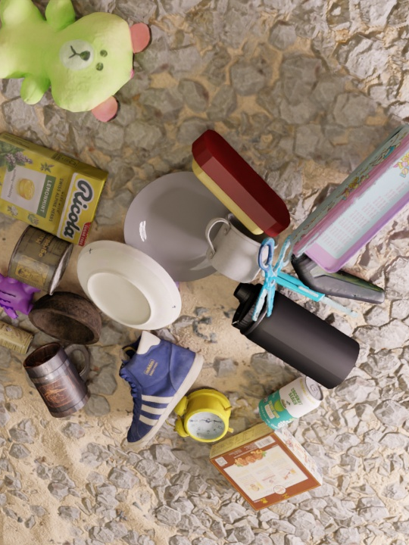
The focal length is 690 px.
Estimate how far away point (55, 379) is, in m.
1.172
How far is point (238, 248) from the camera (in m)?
0.953
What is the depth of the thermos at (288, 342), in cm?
105.3
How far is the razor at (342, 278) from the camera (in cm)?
101.3
